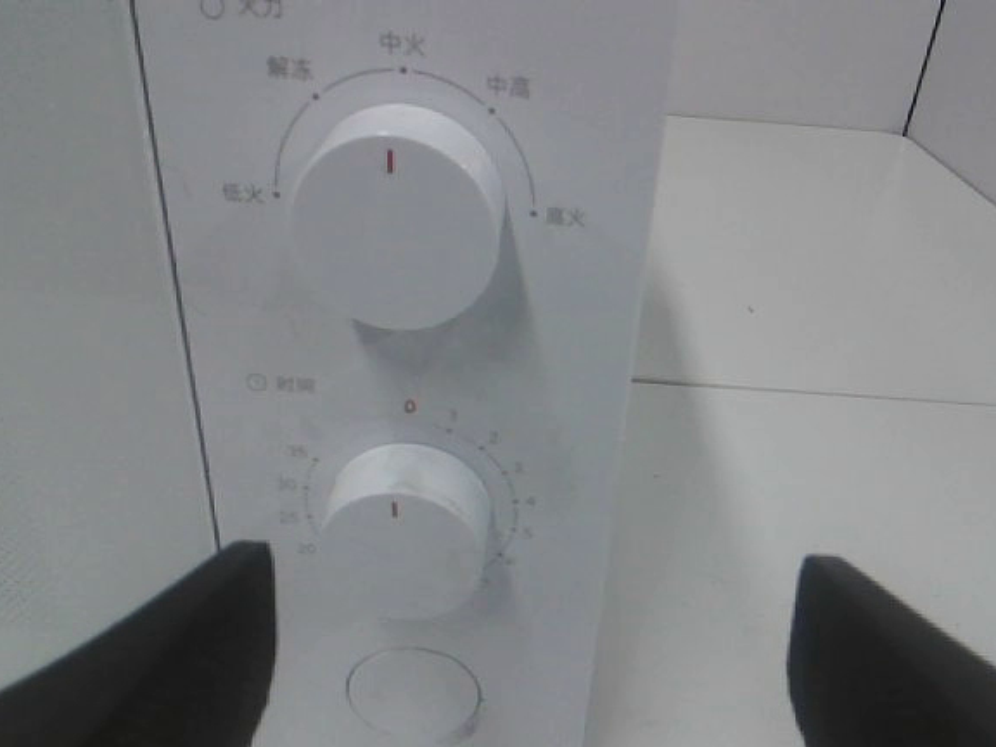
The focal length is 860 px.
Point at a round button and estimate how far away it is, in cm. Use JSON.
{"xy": [414, 695], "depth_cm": 23.4}
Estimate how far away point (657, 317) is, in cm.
54.7
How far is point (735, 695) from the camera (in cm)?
29.5
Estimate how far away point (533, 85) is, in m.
0.155
